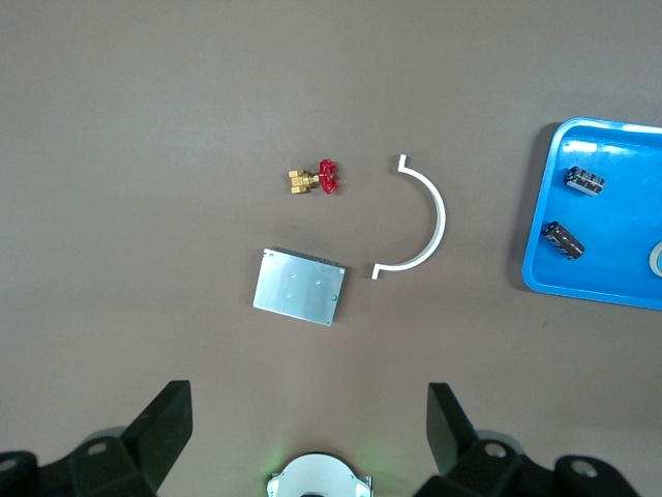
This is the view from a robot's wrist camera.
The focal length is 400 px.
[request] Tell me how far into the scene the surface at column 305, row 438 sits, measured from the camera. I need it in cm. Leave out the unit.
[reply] 72.5
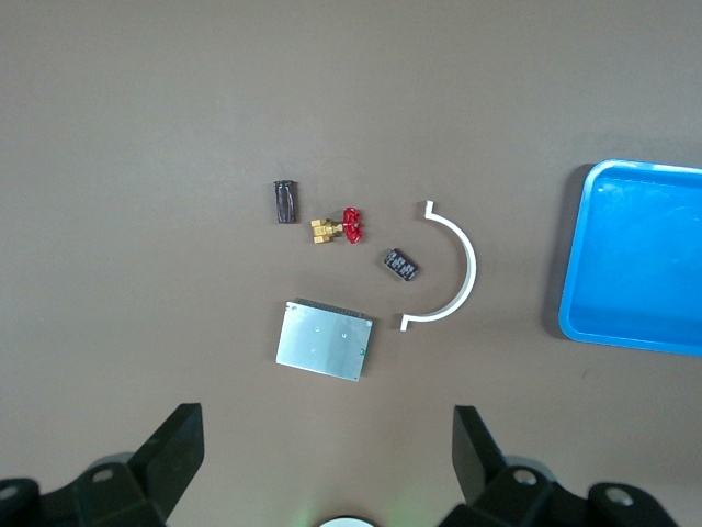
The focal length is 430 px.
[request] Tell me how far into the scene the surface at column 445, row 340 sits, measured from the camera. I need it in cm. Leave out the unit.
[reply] 66.5
